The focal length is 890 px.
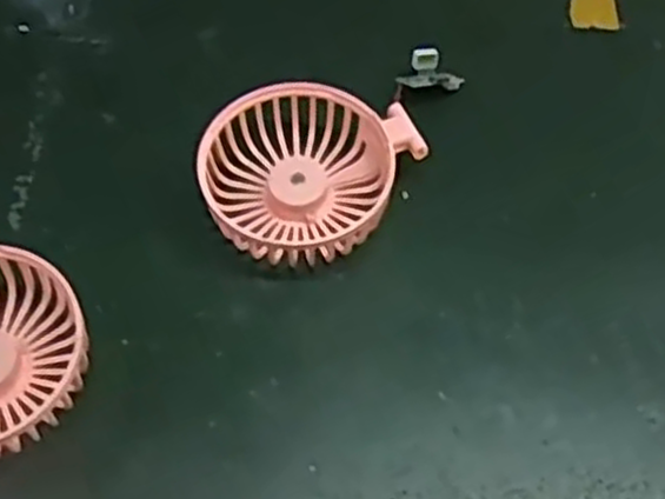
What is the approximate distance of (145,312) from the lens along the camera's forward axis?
1.337 feet

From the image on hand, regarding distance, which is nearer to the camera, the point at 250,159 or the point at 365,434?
the point at 365,434

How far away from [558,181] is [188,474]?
225mm

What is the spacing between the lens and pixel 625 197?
439 millimetres

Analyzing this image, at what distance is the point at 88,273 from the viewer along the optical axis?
41.9 centimetres

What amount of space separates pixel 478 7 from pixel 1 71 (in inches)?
10.25

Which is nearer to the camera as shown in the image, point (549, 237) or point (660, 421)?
point (660, 421)

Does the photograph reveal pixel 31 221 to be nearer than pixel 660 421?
No

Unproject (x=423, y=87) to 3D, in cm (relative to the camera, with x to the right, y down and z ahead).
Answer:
(4.6, -8.3, 45.6)

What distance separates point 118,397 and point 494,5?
0.294 m

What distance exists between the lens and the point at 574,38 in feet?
1.606

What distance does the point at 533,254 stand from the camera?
0.422 meters

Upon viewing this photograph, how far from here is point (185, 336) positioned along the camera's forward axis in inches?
15.78

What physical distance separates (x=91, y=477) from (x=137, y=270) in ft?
0.321

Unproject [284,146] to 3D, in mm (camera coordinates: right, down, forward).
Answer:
(-23, -50, 434)

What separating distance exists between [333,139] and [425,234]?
65 millimetres

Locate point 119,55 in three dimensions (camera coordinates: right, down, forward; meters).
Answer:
(-0.114, -0.103, 0.481)

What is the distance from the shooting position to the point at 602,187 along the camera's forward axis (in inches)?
17.40

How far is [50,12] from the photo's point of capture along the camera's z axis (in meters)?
0.495

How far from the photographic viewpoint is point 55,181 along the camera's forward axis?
0.446 metres

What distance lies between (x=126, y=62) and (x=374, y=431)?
0.782 ft
